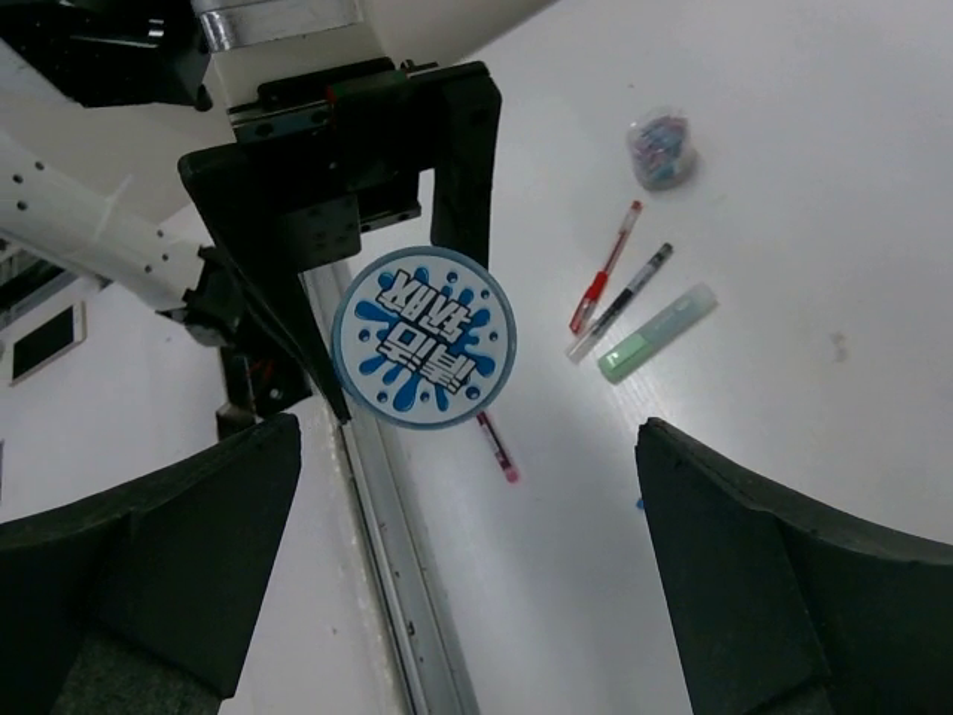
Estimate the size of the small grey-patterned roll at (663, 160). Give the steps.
True span ≈ 6.9 cm
Edges: (652, 117), (671, 187)
Apparent span = √((671 - 652)² + (187 - 117)²) = 73 px
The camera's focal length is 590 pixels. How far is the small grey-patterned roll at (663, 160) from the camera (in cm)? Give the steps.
Depth = focal length × true span / apparent span = 590 × 6.9 / 73 = 55.8 cm
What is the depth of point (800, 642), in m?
0.071
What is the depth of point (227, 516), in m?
0.109
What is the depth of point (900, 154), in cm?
50.2
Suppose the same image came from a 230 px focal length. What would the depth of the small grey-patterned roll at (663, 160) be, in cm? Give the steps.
Depth = focal length × true span / apparent span = 230 × 6.9 / 73 = 21.7 cm
